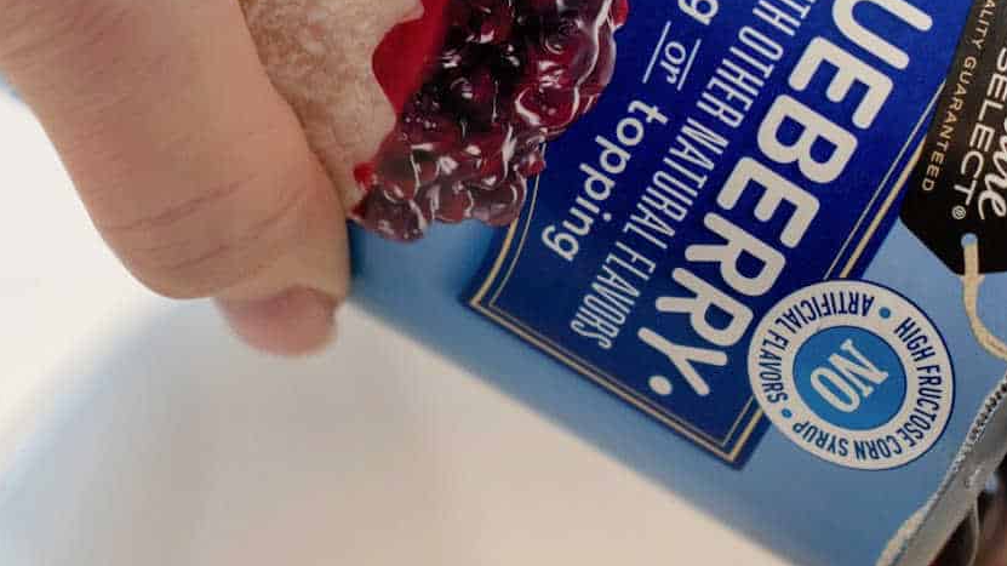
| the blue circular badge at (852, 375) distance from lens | 13.0 inches |
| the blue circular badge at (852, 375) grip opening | 0.9 inches |
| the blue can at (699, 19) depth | 12.5 inches |
